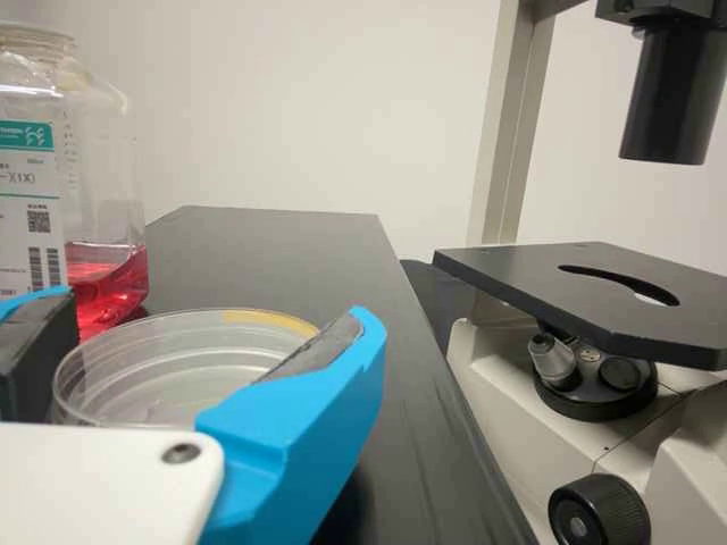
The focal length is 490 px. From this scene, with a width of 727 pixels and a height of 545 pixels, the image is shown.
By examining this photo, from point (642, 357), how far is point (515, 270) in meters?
0.107

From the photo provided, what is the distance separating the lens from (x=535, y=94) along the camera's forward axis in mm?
395

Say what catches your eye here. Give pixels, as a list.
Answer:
- clear lid (183, 342)

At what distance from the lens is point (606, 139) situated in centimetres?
101.0

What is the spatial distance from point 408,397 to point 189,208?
45.7cm

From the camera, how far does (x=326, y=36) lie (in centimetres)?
92.7

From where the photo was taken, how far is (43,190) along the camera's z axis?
210 millimetres

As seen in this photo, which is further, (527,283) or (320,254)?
(320,254)

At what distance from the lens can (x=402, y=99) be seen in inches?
38.06

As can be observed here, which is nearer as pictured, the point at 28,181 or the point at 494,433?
the point at 28,181

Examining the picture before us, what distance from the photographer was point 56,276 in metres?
0.220

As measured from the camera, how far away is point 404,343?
261 mm

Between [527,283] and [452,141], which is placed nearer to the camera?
[527,283]

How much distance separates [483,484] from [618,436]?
173mm

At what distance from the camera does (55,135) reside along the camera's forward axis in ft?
0.673

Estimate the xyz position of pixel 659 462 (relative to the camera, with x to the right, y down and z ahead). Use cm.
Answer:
(14.9, 9.4, 24.8)

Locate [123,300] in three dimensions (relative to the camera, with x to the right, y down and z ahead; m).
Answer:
(-0.122, 0.014, 0.259)

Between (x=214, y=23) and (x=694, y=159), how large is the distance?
2.868 ft
